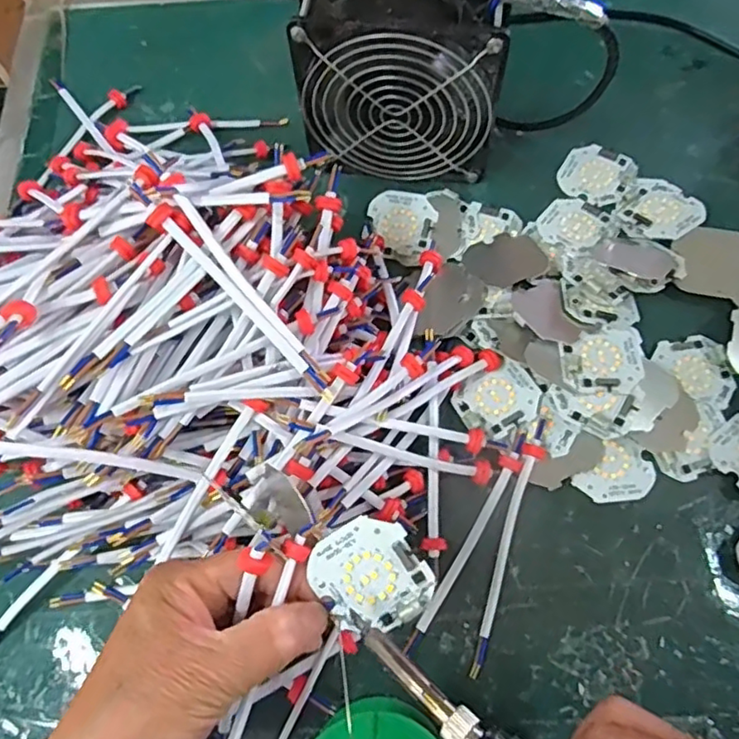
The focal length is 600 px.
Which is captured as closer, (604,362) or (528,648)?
(528,648)

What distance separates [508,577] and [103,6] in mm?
538

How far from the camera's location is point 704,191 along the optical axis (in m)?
0.40

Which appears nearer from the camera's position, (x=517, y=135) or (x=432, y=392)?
(x=432, y=392)

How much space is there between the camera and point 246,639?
230 mm

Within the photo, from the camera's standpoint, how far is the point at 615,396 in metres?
0.34

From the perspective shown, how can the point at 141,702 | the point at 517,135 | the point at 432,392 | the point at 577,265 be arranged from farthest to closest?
the point at 517,135, the point at 577,265, the point at 432,392, the point at 141,702

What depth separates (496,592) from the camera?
1.044ft

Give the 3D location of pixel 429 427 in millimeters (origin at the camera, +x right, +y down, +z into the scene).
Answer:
(34, 33, 338)

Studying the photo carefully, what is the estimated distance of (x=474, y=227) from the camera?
40.2 cm

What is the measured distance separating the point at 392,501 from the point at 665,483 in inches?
6.11

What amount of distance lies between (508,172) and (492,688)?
32.3 cm

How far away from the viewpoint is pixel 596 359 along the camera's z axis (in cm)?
34.6

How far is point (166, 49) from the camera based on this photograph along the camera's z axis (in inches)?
18.94

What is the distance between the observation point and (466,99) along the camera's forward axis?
351 millimetres

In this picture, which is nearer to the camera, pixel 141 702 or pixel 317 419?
pixel 141 702

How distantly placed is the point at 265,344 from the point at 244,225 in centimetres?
6.2

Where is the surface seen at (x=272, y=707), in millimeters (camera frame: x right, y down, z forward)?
(-49, 170, 302)

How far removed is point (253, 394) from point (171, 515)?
7.5cm

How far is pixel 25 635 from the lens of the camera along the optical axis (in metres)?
0.32

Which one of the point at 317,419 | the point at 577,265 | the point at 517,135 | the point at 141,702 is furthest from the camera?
the point at 517,135

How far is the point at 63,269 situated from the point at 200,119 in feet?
0.64

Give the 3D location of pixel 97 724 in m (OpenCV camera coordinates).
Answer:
(-0.097, 0.127, 0.215)
